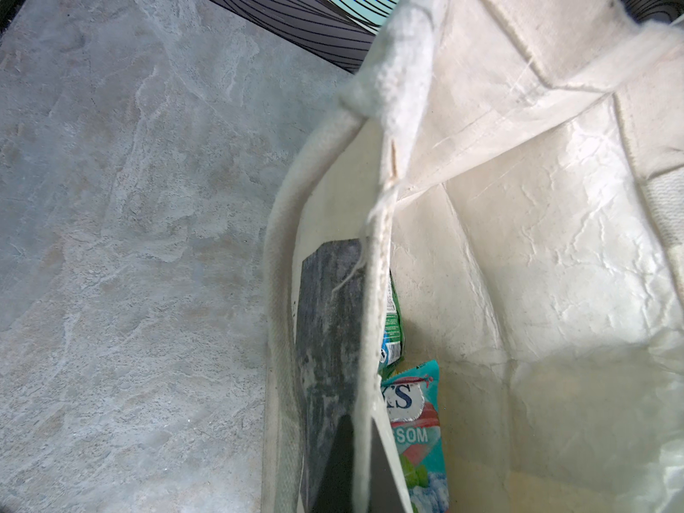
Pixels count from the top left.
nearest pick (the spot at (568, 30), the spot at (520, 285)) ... spot at (568, 30)
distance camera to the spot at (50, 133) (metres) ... 0.287
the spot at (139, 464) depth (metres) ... 0.242
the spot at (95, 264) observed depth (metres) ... 0.270
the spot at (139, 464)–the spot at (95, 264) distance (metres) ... 0.167
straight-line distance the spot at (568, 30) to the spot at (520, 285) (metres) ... 0.189
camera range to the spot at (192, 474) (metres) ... 0.253
